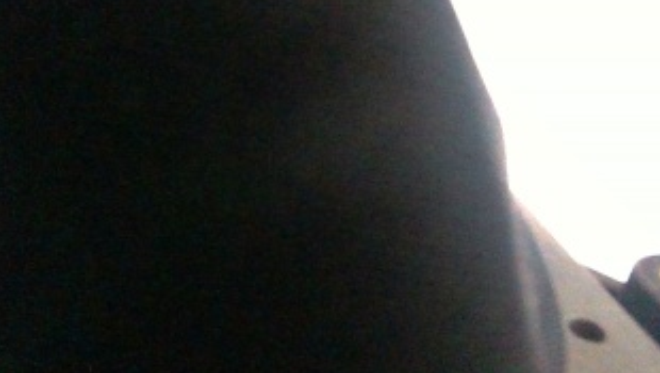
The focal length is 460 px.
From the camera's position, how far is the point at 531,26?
407 millimetres

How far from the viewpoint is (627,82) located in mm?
403

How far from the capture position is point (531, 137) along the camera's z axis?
365 mm

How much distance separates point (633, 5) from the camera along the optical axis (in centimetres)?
43.8

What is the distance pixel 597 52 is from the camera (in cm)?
40.9

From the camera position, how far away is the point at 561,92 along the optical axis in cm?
38.6

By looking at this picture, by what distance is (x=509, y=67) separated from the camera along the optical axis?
0.387m

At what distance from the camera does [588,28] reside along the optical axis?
0.417m

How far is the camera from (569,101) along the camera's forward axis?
0.384m
